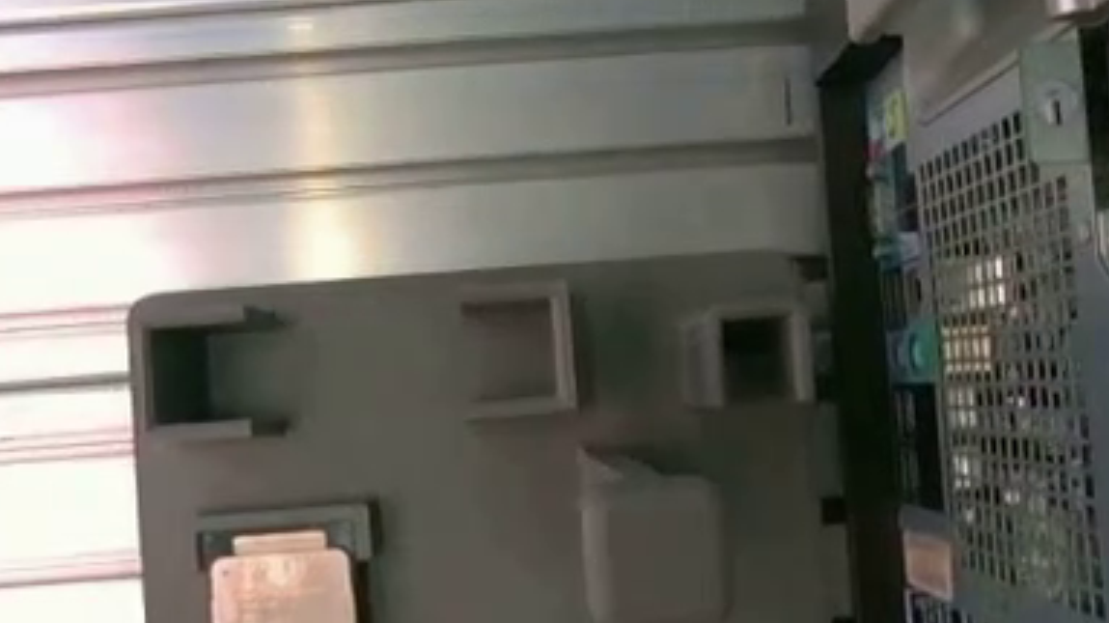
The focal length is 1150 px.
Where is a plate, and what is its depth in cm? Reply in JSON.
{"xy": [458, 554], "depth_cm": 36.3}
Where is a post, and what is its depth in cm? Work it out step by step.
Location: (652, 531)
Opposite edges: (583, 538), (722, 538)
Size in the image = 722 - 583 = 139 px
Real size ≈ 2.8 cm
Distance from the camera = focal length × real size / size in the image = 1150 × 2.8 / 139 = 23.2 cm
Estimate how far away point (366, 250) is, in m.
0.372
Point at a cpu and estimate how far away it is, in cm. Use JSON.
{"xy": [279, 607], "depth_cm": 34.7}
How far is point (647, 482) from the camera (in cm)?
23.6
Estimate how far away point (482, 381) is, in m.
0.365
